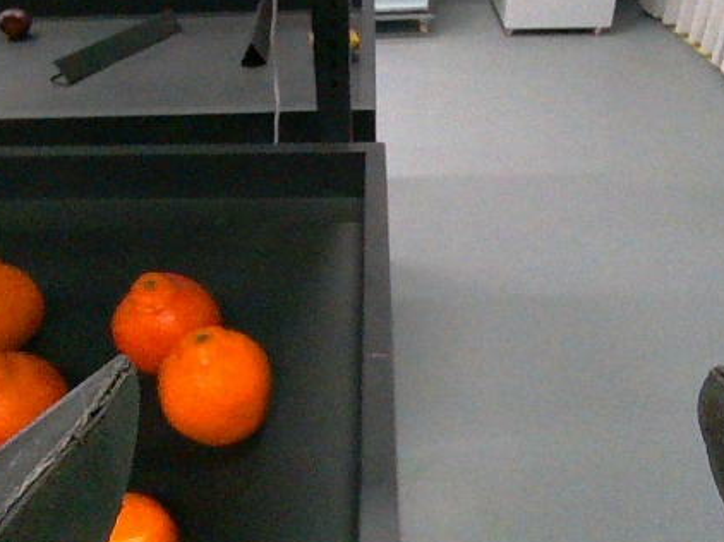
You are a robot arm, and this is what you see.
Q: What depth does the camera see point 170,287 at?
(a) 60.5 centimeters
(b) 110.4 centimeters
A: a
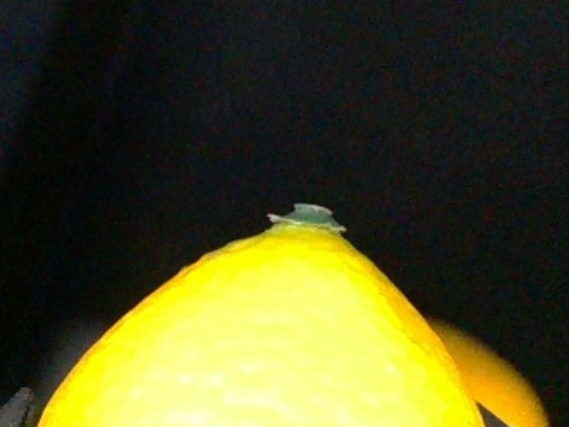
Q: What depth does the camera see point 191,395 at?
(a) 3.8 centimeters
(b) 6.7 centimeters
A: b
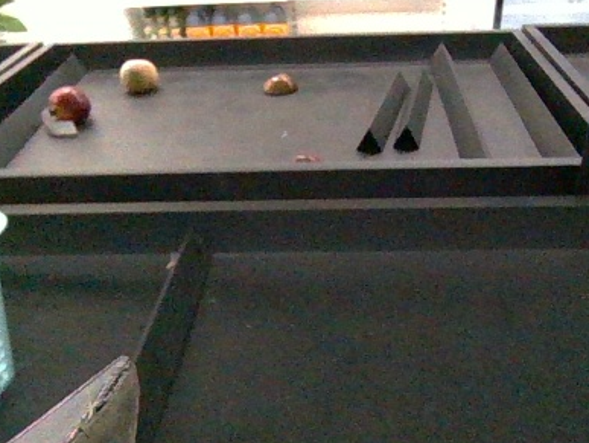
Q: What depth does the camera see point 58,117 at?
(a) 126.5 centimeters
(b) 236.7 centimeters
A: a
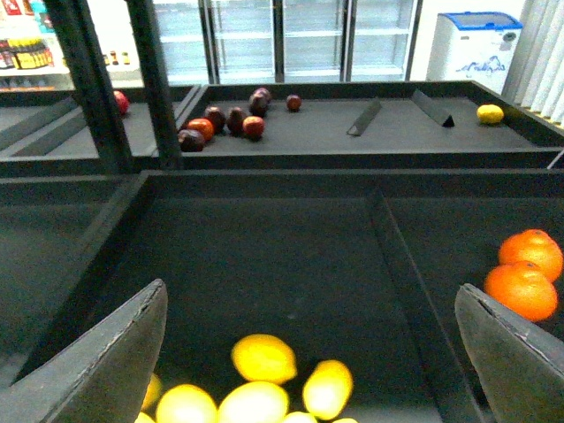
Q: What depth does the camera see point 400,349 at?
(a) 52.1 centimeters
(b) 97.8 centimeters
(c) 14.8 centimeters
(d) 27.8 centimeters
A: a
